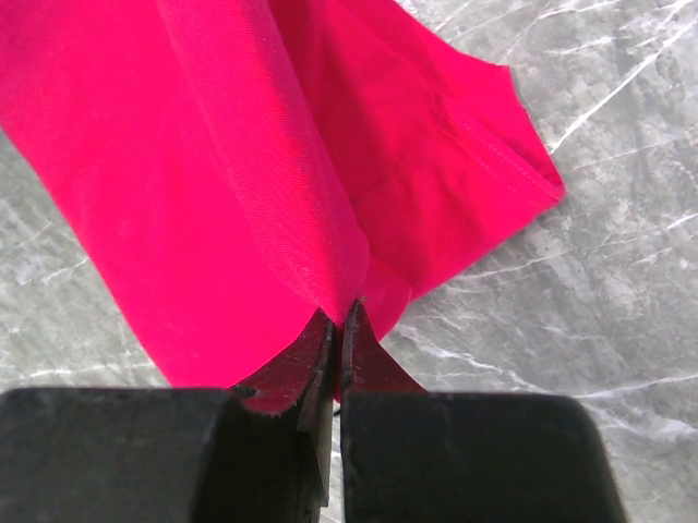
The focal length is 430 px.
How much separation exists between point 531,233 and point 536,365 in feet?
0.232

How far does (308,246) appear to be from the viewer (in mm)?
138

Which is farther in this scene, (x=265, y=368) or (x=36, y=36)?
(x=36, y=36)

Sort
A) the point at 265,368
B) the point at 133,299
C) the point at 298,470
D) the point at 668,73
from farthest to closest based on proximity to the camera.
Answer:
the point at 133,299
the point at 668,73
the point at 265,368
the point at 298,470

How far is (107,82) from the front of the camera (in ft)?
0.785

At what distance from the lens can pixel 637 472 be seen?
225 millimetres

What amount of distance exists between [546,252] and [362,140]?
0.106 metres

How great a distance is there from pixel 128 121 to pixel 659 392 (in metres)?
0.318

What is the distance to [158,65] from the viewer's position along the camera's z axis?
230 mm

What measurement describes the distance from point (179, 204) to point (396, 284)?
0.129 metres

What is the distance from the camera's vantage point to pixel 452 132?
0.198 meters

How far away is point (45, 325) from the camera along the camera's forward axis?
30.5 centimetres

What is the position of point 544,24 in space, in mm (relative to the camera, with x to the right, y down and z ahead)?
(83, -104, 188)

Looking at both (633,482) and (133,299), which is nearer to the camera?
(633,482)

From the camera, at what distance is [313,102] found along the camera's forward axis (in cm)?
20.7

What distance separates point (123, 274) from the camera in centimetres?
25.9

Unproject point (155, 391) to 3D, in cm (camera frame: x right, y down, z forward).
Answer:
(-1.6, 1.0, 3.4)
